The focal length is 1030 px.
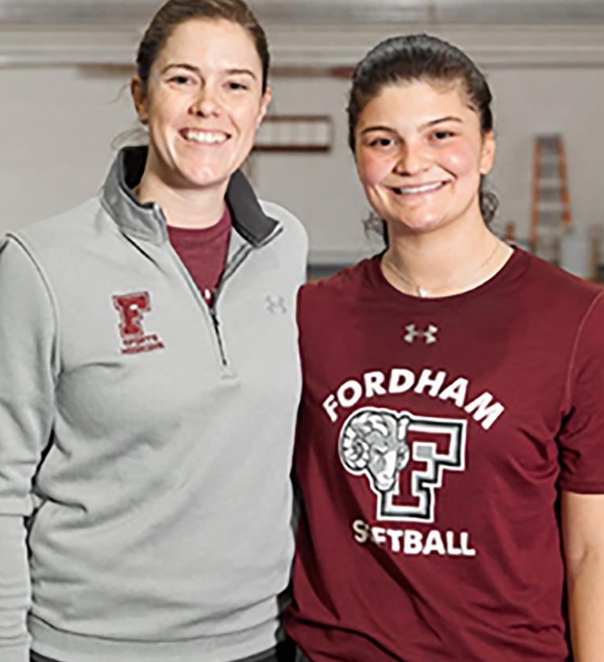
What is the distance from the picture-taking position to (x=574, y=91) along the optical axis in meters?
17.1

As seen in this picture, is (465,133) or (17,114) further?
(17,114)

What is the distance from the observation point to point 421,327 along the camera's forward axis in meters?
1.80

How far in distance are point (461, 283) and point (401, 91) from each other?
1.18ft

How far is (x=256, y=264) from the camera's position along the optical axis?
200cm

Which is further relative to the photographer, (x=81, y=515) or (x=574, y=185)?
(x=574, y=185)

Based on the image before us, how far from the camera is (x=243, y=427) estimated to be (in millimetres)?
1831

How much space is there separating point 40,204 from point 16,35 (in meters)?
2.91

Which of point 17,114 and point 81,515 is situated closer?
point 81,515

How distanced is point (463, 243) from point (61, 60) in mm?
16600

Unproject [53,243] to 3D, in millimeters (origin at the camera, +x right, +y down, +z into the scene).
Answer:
(-439, -154, 1808)

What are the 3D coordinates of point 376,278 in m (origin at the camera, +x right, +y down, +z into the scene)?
(0.14, -0.10, 1.92)

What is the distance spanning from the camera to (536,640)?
5.75 ft

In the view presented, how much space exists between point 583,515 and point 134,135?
1291 mm

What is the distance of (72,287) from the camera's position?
1785 millimetres

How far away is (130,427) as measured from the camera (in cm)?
180

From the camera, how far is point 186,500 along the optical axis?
71.1 inches

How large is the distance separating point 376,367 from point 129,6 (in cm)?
1596

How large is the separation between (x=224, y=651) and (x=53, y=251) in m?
0.79

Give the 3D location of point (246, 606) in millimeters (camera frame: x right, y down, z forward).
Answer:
(-103, 509, 1909)

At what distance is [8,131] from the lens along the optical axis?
57.3 ft
